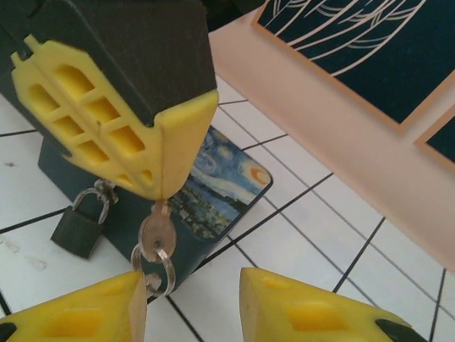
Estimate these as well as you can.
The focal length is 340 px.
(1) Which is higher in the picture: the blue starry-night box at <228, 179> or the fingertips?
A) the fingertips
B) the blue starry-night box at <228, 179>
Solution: B
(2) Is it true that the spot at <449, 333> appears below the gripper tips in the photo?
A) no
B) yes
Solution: B
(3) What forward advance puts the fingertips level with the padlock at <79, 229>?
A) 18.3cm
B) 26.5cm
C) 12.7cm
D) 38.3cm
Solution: C
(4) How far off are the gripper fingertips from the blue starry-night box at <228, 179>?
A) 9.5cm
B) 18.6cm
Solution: B
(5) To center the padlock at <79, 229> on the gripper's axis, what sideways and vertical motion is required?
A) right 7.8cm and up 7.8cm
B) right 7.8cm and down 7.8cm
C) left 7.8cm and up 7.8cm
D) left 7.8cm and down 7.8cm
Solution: D
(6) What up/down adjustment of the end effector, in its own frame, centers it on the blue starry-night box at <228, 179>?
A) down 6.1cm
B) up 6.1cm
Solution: A
